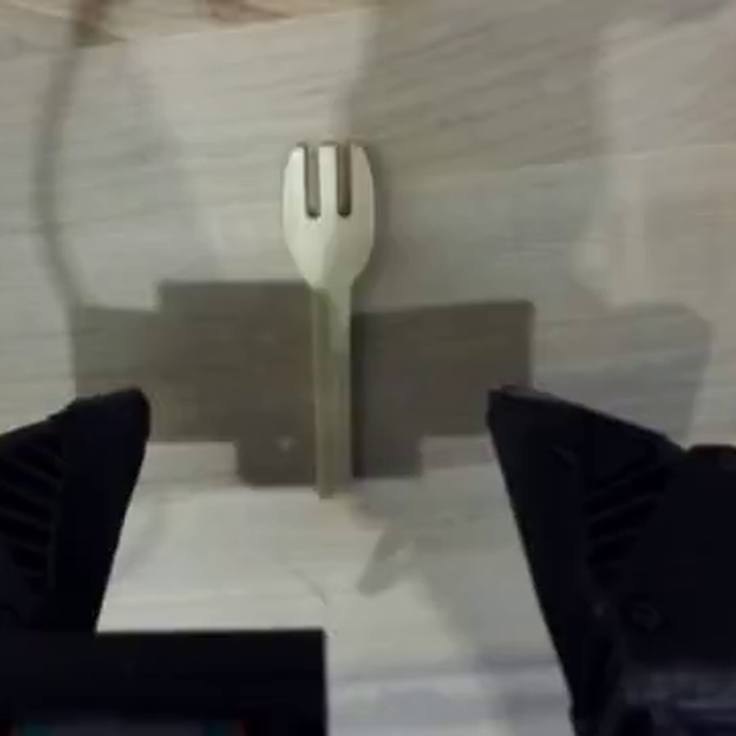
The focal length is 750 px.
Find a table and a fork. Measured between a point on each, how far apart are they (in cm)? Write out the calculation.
Table: pixel (714, 225), depth ≈ 20.8 cm
Fork: pixel (328, 266), depth ≈ 21.0 cm
Gap in the image plane ≈ 10.8 cm
Depth gap = 21.0 - 20.8 = 0.2 cm
Distance = sqrt(gap in the image plane^2 + depth gap^2) = sqrt(10.8^2 + 0.2^2) = 10.8 cm
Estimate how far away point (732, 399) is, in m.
0.23
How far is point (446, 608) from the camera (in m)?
0.26
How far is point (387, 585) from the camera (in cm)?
25.7
